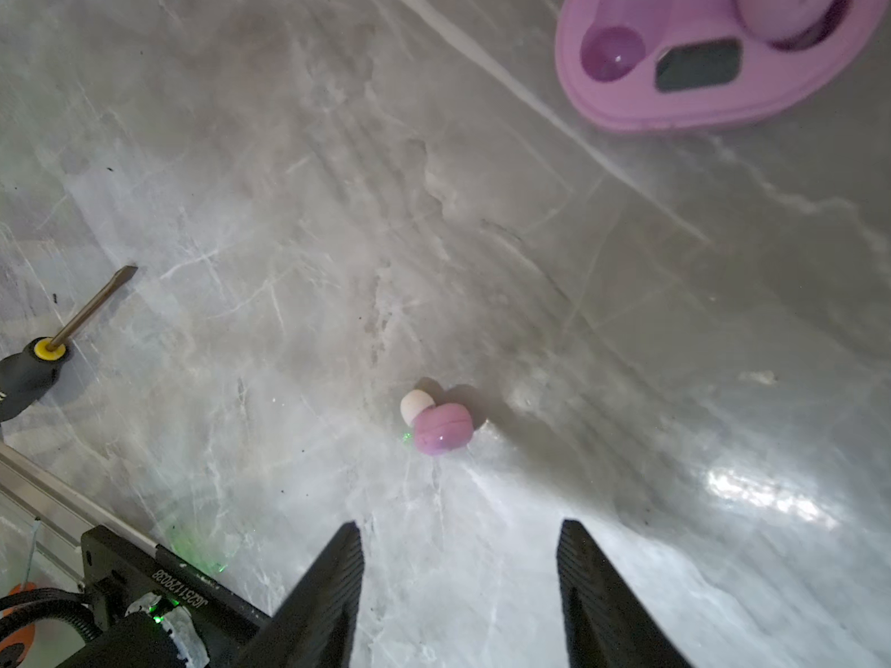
Prompt: Does the lilac charging case @ (664, 62) appear somewhere other than right of the photo's centre?
Response: No

Prompt: If I add a logo on one half, which half keeps it off the lilac charging case @ (664, 62), right or left?
Response: Left

